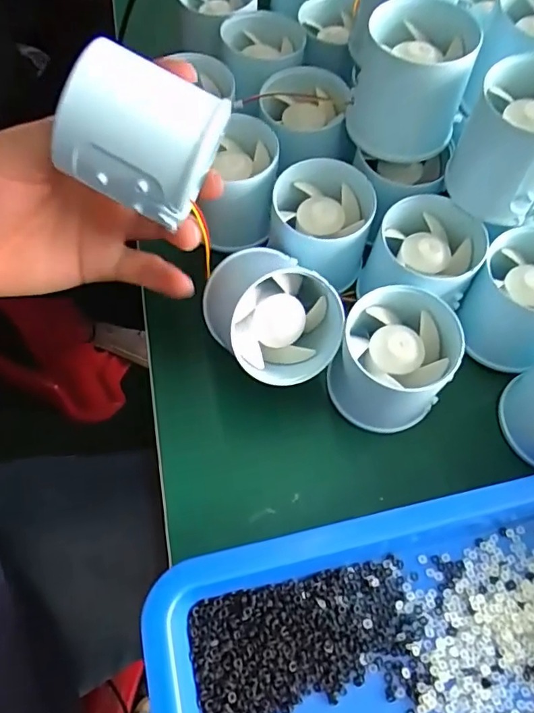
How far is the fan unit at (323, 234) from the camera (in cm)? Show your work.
Edges: (339, 160), (339, 294)
Physical size ≈ 7.0 cm
Size in the image = 294 - 160 = 134 px
Focal length ≈ 530 px
Distance = focal length * physical size / size in the image = 530 * 7.0 / 134 = 27.7 cm
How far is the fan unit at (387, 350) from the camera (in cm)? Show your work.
Edges: (395, 285), (395, 433)
Physical size ≈ 7.0 cm
Size in the image = 433 - 285 = 148 px
Distance = focal length * physical size / size in the image = 530 * 7.0 / 148 = 25.1 cm
